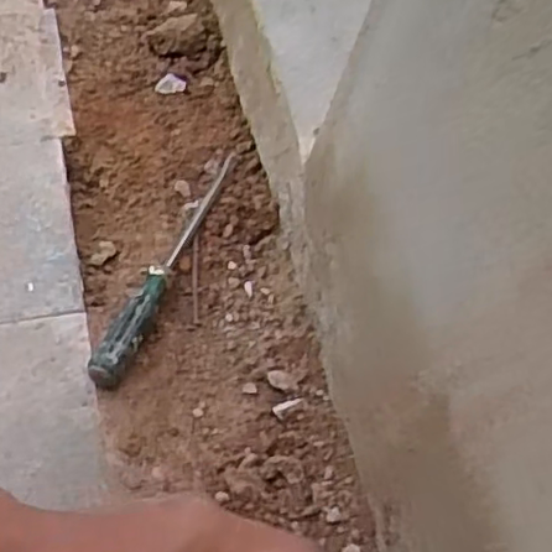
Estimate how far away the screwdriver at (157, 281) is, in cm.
53.5
